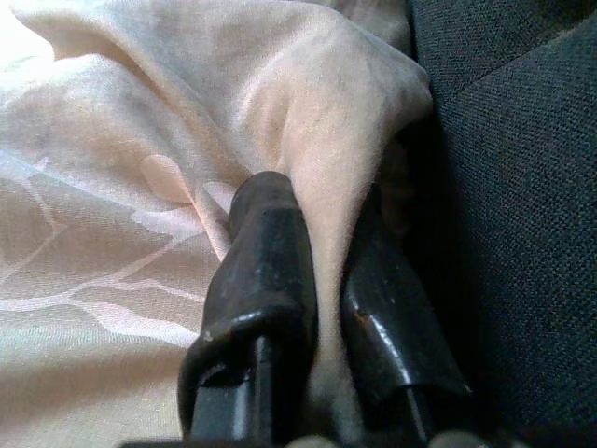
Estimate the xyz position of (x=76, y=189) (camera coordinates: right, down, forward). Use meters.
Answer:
(-0.056, -0.008, 0.094)

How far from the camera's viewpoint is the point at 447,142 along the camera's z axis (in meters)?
0.09

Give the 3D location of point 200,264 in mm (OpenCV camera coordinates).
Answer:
(-24, 11, 91)

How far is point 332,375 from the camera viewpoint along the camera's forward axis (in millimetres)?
55

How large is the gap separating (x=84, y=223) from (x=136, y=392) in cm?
4.3

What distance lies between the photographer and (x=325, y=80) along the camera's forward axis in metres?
0.08

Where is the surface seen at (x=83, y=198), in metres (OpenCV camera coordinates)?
(-0.054, -0.006, 0.094)

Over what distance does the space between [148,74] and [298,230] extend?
0.213 ft

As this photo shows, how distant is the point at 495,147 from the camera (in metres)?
0.08

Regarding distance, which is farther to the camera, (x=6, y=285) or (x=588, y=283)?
(x=6, y=285)

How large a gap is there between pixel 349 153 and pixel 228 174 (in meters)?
0.04

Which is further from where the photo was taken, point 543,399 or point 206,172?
point 206,172

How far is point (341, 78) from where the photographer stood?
7.8cm

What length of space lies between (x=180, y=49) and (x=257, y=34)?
2.1 cm

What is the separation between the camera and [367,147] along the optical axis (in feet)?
0.22

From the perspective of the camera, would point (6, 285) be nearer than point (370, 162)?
No

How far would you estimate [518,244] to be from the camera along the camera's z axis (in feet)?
0.26

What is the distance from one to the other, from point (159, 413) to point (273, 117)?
0.07 m

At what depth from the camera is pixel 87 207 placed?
0.09m

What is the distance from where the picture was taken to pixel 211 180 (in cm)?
9.5

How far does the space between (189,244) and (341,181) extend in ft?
0.15
